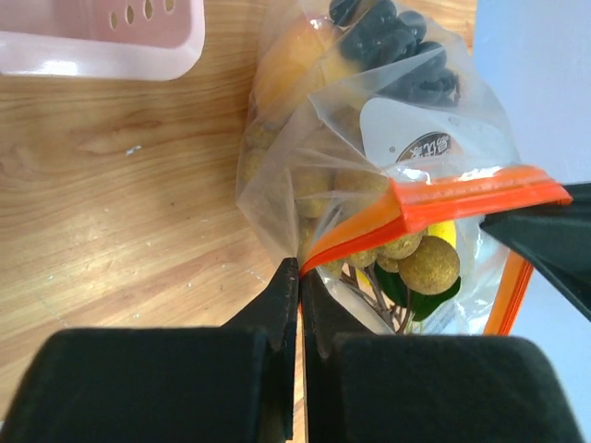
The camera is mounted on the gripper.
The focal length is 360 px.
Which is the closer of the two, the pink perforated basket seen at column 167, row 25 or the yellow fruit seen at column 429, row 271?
pink perforated basket
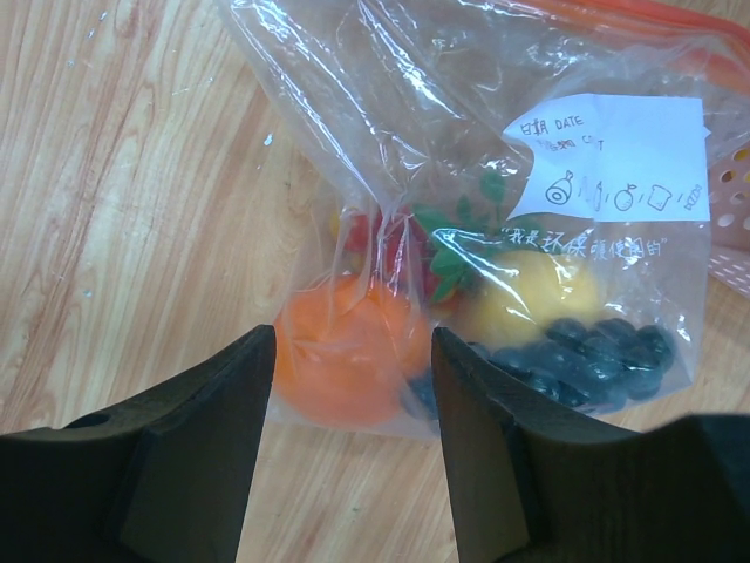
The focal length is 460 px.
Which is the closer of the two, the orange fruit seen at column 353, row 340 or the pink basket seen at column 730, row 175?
orange fruit
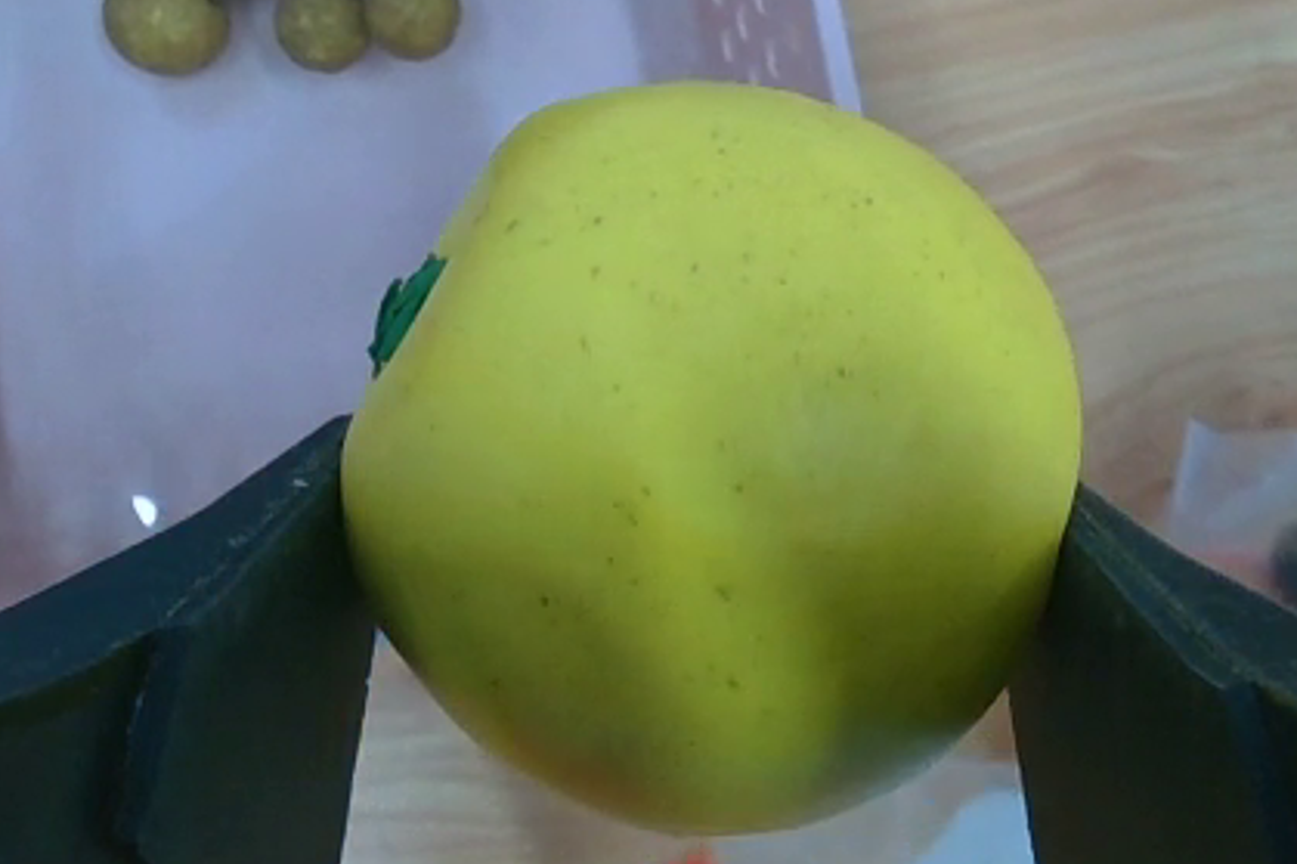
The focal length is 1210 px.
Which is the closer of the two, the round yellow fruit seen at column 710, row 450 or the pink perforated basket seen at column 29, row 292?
round yellow fruit
